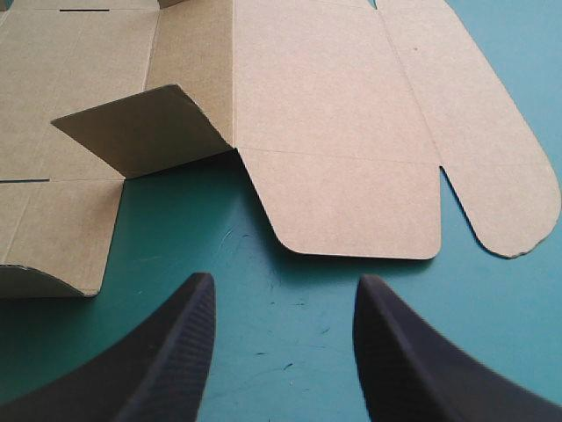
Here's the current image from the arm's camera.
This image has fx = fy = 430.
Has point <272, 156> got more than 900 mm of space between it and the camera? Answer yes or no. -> no
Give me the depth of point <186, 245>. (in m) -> 0.32 m
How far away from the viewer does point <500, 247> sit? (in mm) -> 328 mm
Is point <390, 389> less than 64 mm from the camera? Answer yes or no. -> no
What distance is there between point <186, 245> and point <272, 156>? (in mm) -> 110 mm
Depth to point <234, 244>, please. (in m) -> 0.32 m
